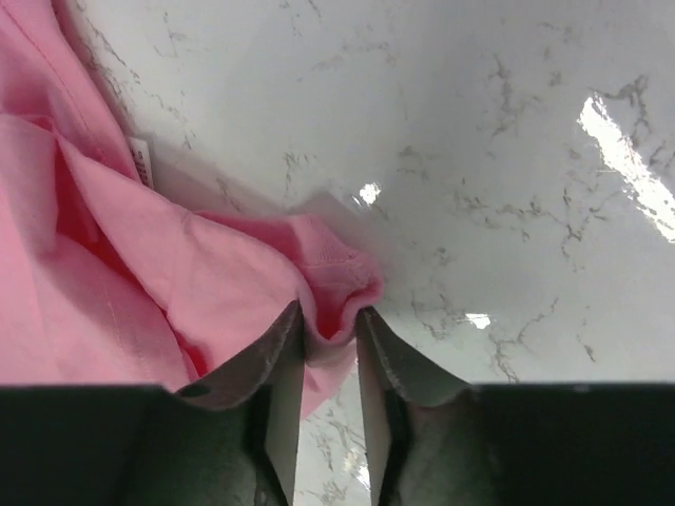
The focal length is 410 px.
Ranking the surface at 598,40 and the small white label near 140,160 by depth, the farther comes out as the small white label near 140,160.
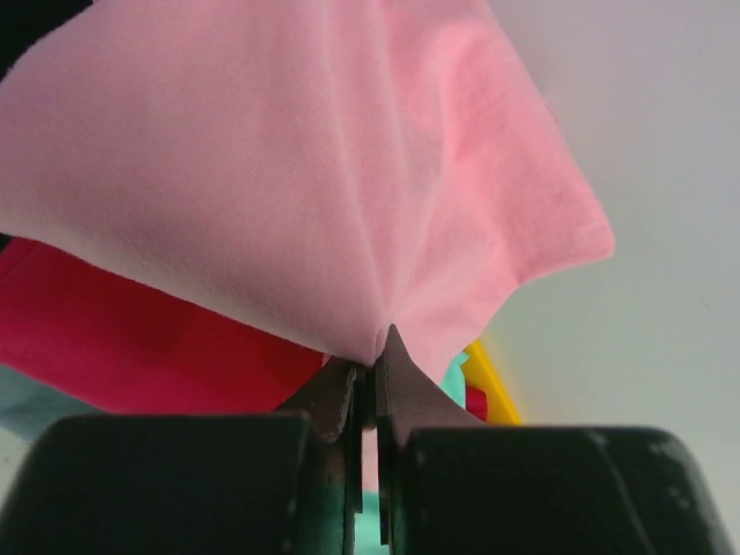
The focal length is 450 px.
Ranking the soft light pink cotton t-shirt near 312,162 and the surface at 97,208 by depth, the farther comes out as the soft light pink cotton t-shirt near 312,162.
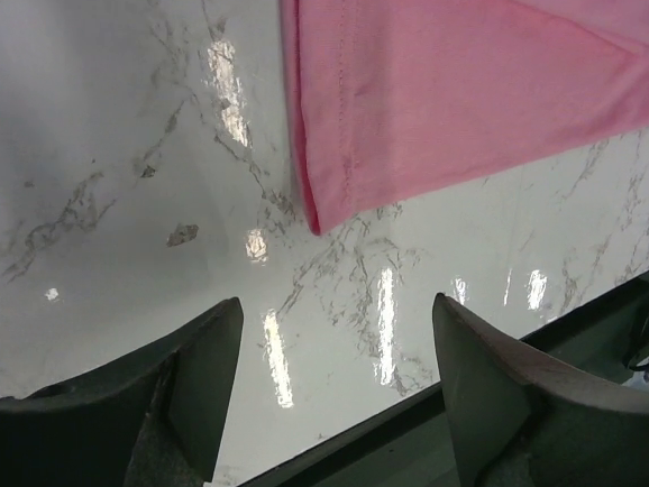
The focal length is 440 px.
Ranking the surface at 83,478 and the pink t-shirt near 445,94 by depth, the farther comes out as the pink t-shirt near 445,94.
